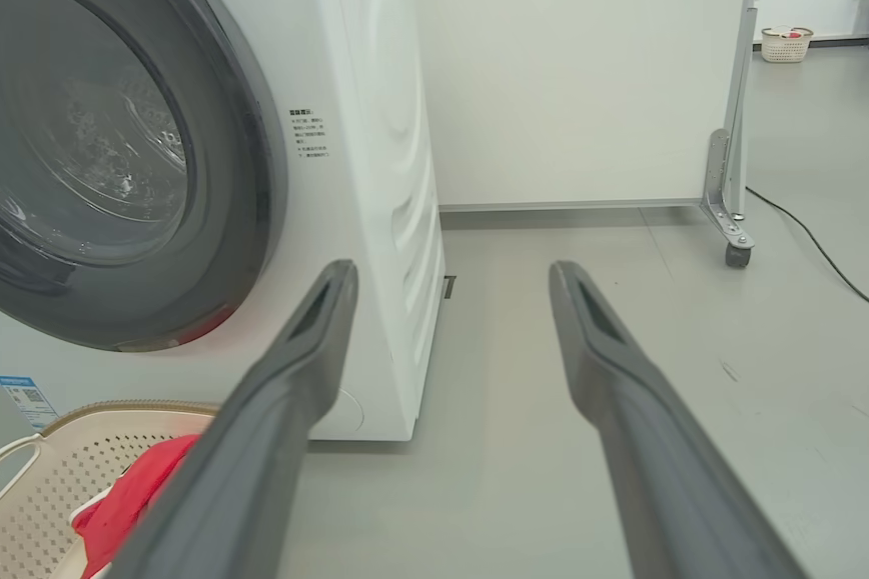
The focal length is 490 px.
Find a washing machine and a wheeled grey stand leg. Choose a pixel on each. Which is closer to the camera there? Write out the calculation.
Washing machine: pixel (116, 39), depth ≈ 40.4 cm
Wheeled grey stand leg: pixel (717, 159), depth ≈ 93.2 cm
Comparison: 40.4 < 93.2
Closer to the camera: washing machine
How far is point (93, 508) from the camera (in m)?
0.51
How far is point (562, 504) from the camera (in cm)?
53.7
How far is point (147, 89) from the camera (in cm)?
43.8
